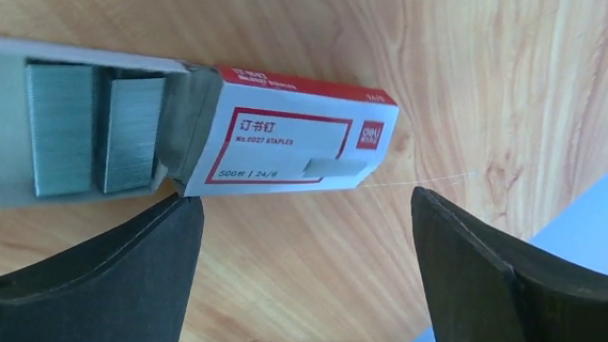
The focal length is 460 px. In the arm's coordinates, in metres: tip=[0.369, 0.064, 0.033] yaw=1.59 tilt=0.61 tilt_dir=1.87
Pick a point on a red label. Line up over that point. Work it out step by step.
Red label: pixel (245, 77)
Where the gripper would land: (289, 196)
Offset right in the image: about -0.007 m
Offset up in the image: about 0.044 m
Image right, in the arm's axes = (cos(yaw), sin(yaw)) = (cos(1.59), sin(1.59)) = (-0.019, 1.000)
Image up, in the arm's axes = (-sin(yaw), cos(yaw)) = (-1.000, -0.019)
Move = offset right * image right + offset up * image up = -0.007 * (-0.019, 1.000) + 0.044 * (-1.000, -0.019) = (-0.044, -0.008) m
New position = tip + move = (0.369, 0.064) + (-0.044, -0.008) = (0.325, 0.056) m
Distance to move = sqrt((-0.044)^2 + (-0.008)^2) = 0.045 m
Lined up to begin with (within 0.02 m)? 0.045 >= 0.02, so no
